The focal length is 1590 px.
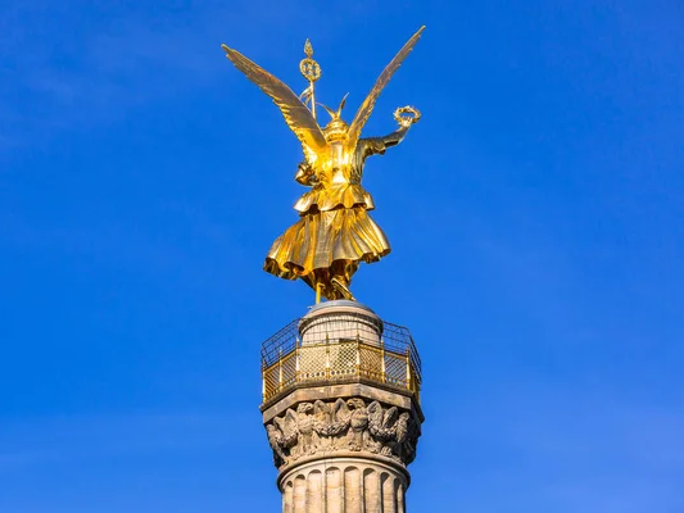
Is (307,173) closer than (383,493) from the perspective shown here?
No

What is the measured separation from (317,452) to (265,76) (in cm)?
1240

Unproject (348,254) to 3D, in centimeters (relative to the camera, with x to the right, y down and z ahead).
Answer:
(17, -5, 4206)

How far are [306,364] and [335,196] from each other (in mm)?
5979

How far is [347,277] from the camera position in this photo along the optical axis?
42469 mm

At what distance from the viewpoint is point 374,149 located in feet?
149

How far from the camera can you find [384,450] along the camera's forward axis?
38.4 metres

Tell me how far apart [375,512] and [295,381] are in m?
3.90

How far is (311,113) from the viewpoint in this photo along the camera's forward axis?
44.9 metres

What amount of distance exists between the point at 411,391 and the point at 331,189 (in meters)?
7.12

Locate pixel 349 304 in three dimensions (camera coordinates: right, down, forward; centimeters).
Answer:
(20, 123, 4059)

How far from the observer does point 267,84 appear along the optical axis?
4534 cm

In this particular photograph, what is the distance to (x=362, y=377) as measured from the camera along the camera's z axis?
38.6 metres

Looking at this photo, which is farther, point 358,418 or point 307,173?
point 307,173

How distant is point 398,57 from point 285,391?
40.2 ft

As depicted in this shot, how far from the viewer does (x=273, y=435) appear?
3903 centimetres

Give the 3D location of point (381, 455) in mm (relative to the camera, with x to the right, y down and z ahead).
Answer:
(953, 4782, 38190)

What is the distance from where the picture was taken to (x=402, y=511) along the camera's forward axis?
125 ft

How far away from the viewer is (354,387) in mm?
38376

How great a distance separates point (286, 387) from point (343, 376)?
1441 mm
